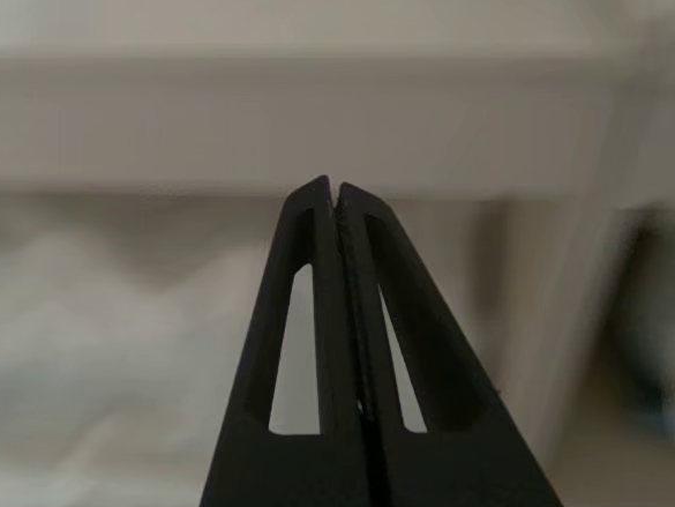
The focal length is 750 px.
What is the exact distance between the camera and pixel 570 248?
499 millimetres

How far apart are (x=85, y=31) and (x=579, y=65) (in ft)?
0.87

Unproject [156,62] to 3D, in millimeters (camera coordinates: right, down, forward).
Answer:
(-98, -103, 395)

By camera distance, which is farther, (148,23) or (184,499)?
(184,499)

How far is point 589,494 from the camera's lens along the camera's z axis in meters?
0.75

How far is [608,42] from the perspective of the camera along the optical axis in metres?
0.39

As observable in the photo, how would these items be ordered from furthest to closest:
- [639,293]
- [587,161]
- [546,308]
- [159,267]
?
[639,293] > [159,267] > [546,308] > [587,161]

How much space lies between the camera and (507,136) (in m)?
0.43

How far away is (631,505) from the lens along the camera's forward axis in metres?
0.74

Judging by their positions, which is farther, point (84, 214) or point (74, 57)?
point (84, 214)

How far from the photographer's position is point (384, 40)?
0.39 m

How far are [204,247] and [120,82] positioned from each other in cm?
29.0

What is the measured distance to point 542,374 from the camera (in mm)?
593

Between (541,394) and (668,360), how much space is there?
0.21 metres

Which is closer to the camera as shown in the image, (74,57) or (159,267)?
(74,57)

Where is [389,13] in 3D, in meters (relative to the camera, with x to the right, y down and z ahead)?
(0.028, -0.132, 0.415)

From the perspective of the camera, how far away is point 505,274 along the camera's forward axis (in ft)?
2.19

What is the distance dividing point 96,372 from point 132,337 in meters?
0.07

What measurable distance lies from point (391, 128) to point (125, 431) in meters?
0.48

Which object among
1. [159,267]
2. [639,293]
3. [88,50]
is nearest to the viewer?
[88,50]

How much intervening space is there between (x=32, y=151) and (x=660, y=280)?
59.6 cm

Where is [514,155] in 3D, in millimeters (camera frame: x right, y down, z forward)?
(99, -56, 438)

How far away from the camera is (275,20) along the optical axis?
16.26 inches
